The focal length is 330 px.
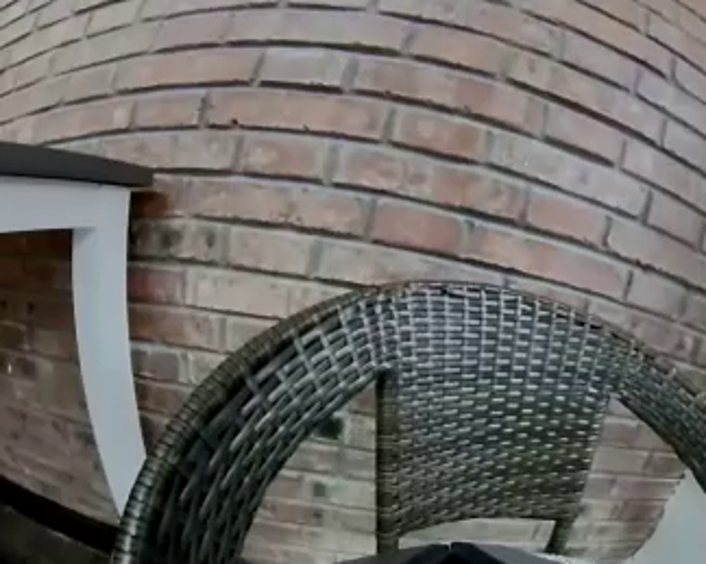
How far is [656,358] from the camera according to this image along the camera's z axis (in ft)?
0.889

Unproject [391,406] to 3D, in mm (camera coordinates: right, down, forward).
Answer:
(30, 109, 277)

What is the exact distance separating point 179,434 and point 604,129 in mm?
554

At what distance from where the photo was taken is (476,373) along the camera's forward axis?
30.6cm

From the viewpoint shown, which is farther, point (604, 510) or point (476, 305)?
point (604, 510)

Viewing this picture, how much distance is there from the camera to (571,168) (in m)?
0.380

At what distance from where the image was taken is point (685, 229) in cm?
34.9

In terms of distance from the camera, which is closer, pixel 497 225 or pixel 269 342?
pixel 269 342

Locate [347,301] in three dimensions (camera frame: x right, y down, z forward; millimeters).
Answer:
(-5, 16, 278)

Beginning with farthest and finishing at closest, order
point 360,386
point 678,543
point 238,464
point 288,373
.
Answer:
point 678,543 > point 360,386 > point 288,373 > point 238,464

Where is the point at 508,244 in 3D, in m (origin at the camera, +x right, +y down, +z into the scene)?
(0.194, -0.055, 0.399)

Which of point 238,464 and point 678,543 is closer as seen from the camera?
point 238,464

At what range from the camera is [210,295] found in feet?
1.536

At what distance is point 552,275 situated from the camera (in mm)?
391

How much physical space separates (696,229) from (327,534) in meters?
0.801

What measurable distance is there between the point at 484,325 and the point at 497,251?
0.418 ft

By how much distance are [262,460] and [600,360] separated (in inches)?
14.15

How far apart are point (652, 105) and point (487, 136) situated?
0.874 ft

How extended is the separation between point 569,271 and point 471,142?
212 millimetres

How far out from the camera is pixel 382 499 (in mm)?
264

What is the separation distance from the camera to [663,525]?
1.146 feet

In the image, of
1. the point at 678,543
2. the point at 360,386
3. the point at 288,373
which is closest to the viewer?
the point at 288,373

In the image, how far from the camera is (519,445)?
293 millimetres
